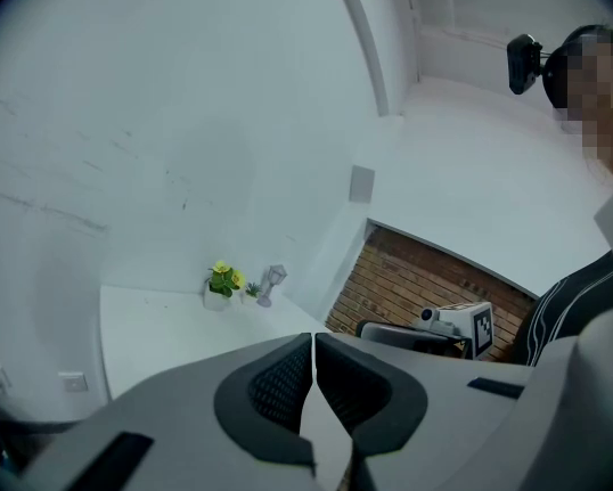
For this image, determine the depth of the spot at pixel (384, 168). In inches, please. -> about 37.5 inches
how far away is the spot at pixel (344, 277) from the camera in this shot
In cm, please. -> about 112.3 centimetres
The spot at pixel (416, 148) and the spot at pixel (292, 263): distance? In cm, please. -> about 113.0 centimetres
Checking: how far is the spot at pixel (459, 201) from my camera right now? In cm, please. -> about 79.8 centimetres
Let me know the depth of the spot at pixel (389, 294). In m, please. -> about 1.018 metres
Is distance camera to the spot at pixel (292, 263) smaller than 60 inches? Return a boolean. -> true
